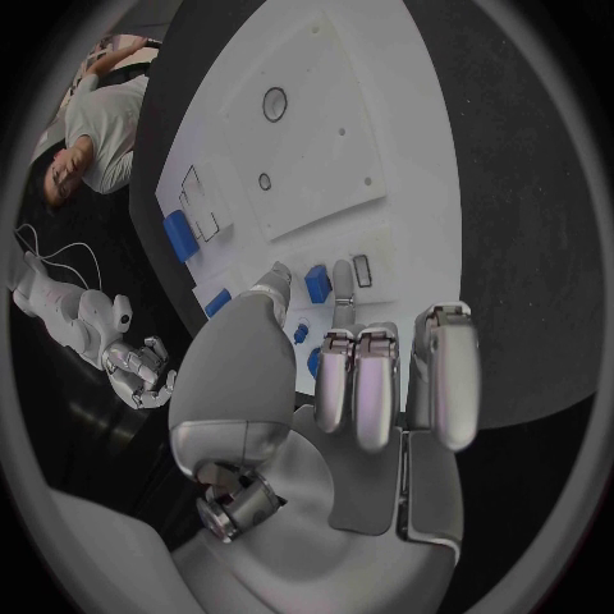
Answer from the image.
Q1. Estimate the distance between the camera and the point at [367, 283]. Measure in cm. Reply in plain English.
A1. I'd estimate 13.7 cm.

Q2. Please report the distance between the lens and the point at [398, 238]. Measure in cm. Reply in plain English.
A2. Maybe 11.4 cm.

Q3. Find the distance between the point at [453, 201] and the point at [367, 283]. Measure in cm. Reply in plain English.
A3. ~8.1 cm

